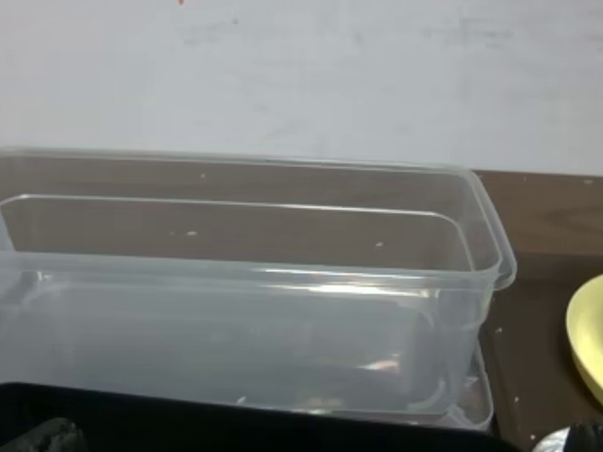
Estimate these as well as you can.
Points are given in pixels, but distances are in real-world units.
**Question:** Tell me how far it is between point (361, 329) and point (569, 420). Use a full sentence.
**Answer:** In the real scene, point (361, 329) and point (569, 420) are separated by 13.5 centimeters, point to point.

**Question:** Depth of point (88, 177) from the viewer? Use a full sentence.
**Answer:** The estimated depth of point (88, 177) from the camera is 40.3 centimeters.

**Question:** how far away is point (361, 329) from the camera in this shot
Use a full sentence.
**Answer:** From where the picture was taken, point (361, 329) is about 27.0 centimeters away.

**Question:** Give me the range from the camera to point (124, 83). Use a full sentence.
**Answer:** From the look of it, point (124, 83) is 61.5 centimeters from the camera.

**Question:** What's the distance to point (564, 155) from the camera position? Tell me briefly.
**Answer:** In camera coordinates, point (564, 155) has a depth of 58.6 centimeters.

